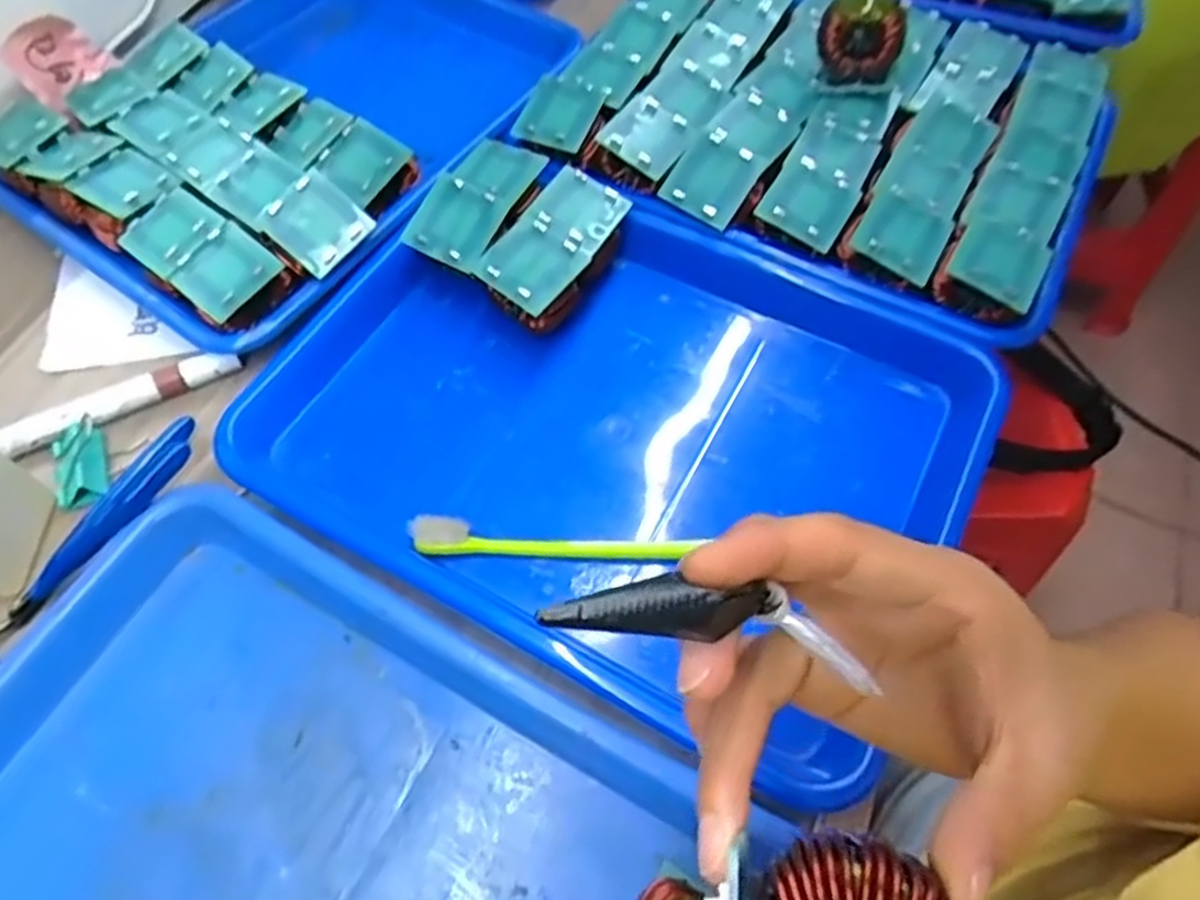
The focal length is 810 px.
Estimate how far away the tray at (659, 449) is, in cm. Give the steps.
Edges: (349, 285), (959, 541)
Actual size: about 33.4 cm
Size in the image = sqrt((959 - 349)^2 + (541 - 285)^2) = 662 px
Depth = focal length * actual size / size in the image = 810 * 33.4 / 662 = 40.9 cm
